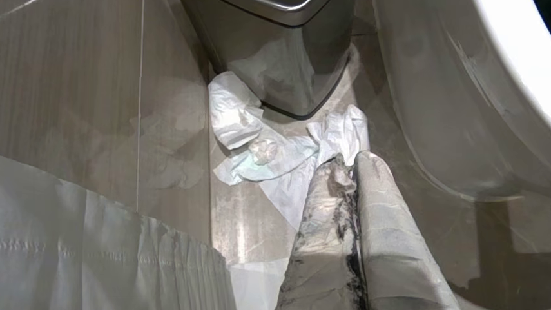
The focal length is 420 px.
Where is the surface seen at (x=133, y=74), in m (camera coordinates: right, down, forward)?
(-0.145, -0.082, 0.454)

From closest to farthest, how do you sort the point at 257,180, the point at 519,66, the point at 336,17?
the point at 519,66, the point at 336,17, the point at 257,180

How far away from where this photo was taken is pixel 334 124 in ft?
2.327

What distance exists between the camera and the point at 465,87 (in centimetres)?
40.5

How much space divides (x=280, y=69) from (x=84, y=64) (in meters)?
0.295

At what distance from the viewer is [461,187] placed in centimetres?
64.0

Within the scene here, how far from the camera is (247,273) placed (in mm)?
658

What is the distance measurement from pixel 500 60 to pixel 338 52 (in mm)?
379

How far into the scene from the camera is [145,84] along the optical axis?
48.3 cm

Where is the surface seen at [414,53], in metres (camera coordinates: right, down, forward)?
(0.193, -0.140, 0.578)

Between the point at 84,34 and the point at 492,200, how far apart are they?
1.996 ft

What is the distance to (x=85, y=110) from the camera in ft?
1.151

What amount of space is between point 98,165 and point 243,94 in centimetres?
39.5

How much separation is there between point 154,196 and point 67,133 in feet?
0.555

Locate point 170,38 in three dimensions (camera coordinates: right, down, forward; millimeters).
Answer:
(-139, -155, 590)

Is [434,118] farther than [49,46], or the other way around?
[434,118]

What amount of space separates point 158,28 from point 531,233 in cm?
63.5

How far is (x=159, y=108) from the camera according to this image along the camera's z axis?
521 mm

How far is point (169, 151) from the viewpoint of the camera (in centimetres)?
54.2

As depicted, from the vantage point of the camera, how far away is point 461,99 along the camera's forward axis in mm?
445

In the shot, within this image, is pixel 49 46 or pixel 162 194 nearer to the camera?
pixel 49 46

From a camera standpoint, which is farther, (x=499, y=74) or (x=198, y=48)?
(x=198, y=48)

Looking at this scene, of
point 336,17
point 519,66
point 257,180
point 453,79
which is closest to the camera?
point 519,66
